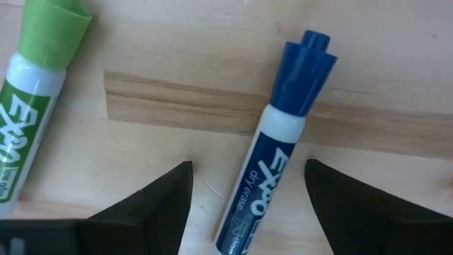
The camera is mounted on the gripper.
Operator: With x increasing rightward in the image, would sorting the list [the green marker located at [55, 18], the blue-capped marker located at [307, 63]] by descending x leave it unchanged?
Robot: no
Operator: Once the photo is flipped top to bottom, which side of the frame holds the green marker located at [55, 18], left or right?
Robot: left
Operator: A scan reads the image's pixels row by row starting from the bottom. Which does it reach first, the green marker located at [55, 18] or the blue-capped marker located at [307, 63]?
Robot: the blue-capped marker
